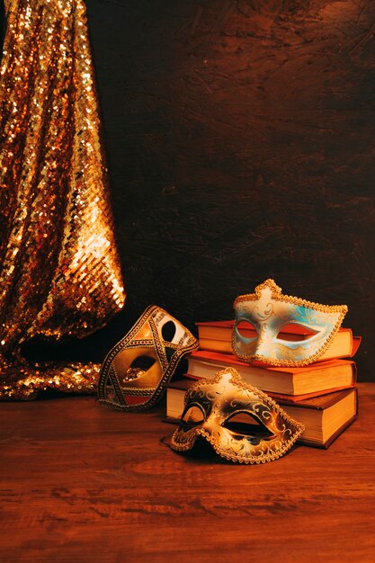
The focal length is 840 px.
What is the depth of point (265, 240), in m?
1.543
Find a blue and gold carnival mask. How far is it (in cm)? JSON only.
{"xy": [276, 319], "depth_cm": 119.5}
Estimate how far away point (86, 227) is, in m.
1.486
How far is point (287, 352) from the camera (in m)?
1.190
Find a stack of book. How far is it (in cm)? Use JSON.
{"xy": [283, 384], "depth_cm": 116.2}
